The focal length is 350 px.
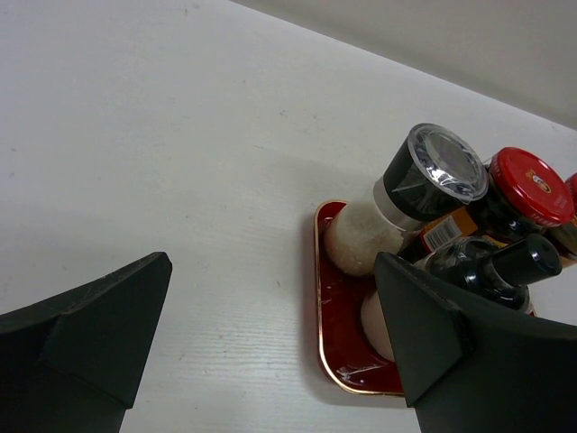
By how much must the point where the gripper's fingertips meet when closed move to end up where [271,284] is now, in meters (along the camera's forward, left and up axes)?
(0.137, 0.003, -0.035)

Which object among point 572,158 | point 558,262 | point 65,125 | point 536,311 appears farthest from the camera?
point 572,158

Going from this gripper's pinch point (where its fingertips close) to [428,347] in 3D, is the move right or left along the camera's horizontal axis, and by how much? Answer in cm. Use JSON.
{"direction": "right", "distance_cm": 4.5}

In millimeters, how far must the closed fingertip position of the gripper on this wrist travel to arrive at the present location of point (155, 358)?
134

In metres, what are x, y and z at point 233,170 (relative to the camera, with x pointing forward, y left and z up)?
(0.336, 0.047, 0.048)

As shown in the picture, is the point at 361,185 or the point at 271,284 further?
the point at 361,185

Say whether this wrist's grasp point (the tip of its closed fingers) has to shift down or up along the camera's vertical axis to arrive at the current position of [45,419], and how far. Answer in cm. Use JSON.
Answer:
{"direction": "down", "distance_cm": 2.7}

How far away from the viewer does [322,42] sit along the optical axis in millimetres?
528

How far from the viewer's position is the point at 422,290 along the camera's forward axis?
0.10 meters

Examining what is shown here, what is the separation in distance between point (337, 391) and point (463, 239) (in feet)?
0.46

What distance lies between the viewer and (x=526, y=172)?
24.7 centimetres

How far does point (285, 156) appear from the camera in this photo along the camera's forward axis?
0.37 metres

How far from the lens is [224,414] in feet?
0.74

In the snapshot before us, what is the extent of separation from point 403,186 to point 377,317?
0.11 metres

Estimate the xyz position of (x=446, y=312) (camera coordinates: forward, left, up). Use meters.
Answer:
(0.084, -0.040, -0.022)

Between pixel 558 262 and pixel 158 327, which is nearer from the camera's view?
pixel 558 262

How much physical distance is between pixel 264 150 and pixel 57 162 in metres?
0.18

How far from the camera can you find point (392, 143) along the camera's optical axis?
1.476ft

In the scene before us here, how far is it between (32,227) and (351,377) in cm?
25.6

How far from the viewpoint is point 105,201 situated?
0.900 ft

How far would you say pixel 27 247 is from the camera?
0.24 m

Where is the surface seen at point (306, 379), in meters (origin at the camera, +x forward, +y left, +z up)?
(0.257, -0.018, -0.116)

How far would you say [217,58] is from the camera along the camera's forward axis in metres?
0.42

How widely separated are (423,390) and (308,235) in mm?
230

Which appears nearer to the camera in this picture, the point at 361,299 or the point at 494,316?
the point at 494,316

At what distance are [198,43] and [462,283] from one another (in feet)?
1.28

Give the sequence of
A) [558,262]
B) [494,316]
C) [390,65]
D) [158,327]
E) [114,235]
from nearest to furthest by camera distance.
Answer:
[494,316]
[558,262]
[158,327]
[114,235]
[390,65]
